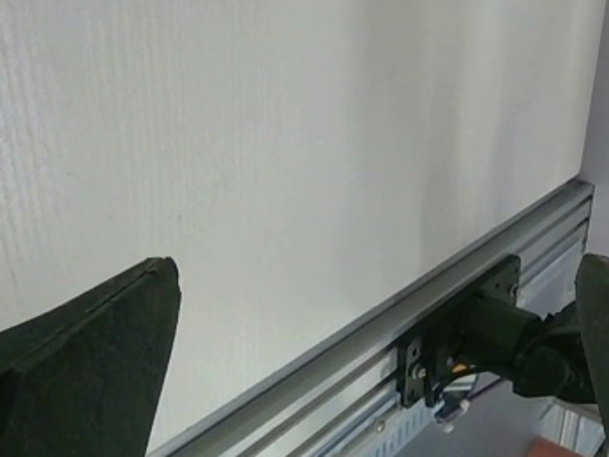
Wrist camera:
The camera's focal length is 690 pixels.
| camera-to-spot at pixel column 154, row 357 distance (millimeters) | 140 |
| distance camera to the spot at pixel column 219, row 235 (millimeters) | 369 |
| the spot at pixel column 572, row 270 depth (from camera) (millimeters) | 850 |
